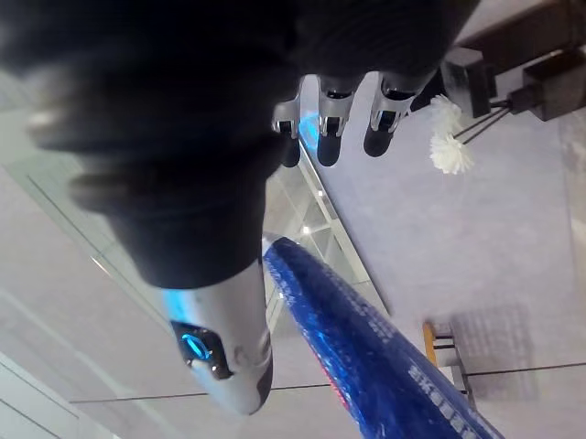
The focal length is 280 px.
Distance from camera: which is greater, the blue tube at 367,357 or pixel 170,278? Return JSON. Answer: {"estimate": "blue tube at 367,357"}
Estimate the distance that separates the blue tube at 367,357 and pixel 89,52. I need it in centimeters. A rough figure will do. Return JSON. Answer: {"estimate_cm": 12}
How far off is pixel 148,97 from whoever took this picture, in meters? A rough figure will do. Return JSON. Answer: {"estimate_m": 0.05}
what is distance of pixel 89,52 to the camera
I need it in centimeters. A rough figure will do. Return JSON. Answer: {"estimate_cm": 4}
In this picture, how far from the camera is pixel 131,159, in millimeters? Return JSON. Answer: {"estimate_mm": 54}
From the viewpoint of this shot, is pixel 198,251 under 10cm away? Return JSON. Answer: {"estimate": true}
